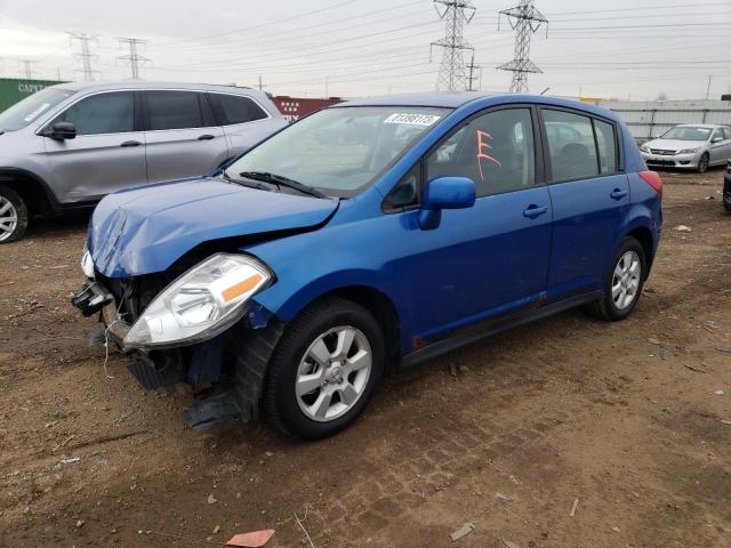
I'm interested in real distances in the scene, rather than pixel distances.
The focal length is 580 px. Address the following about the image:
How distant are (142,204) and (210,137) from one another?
512 centimetres

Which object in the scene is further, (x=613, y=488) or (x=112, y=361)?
(x=112, y=361)

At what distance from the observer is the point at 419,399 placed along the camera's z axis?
11.6 ft

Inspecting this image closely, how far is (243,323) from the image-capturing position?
266cm

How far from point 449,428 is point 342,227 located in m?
1.27

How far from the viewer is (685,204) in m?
11.5

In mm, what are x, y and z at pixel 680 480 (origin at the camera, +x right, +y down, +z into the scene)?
(1529, 1002, 2834)

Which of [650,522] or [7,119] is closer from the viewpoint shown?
[650,522]

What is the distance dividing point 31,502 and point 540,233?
10.3ft

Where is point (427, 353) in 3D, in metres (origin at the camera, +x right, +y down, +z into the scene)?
(0.36, 0.46, 3.37)

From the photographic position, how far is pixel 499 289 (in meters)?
3.64

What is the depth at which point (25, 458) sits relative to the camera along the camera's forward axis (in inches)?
113

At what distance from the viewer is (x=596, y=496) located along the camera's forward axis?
8.85ft

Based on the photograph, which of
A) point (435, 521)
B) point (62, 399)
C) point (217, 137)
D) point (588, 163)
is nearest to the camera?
point (435, 521)

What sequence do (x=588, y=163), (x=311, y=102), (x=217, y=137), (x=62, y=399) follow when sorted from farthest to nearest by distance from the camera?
(x=311, y=102), (x=217, y=137), (x=588, y=163), (x=62, y=399)

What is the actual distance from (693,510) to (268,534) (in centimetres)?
188

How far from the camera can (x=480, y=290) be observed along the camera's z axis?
3.51m

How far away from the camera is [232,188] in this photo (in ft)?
11.1

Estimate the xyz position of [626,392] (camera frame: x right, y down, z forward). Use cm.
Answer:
(167, 76, 373)

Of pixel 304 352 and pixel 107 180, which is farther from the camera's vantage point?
pixel 107 180

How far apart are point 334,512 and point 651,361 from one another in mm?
2795

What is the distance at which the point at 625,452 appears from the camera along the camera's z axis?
3.05m

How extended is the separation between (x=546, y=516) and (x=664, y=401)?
1.54m
